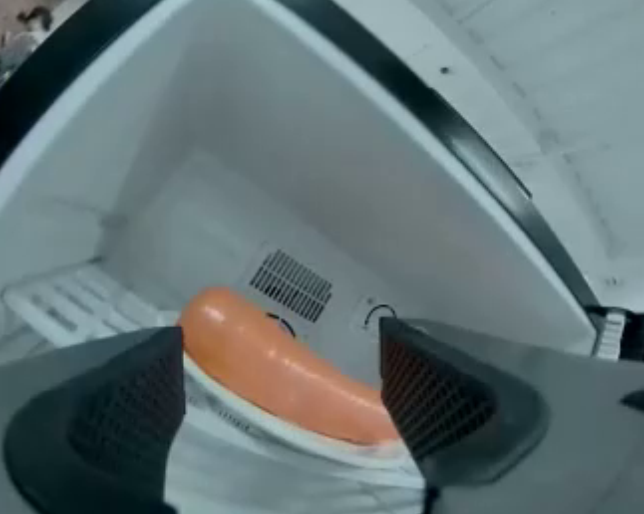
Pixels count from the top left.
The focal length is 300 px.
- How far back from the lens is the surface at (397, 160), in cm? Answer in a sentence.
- Relative to the camera, the surface at (397, 160) sits at a depth of 14.1 centimeters.
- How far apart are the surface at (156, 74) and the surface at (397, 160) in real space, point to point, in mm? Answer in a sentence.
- Between the surface at (156, 74) and the surface at (397, 160), the distance is 118 millimeters.
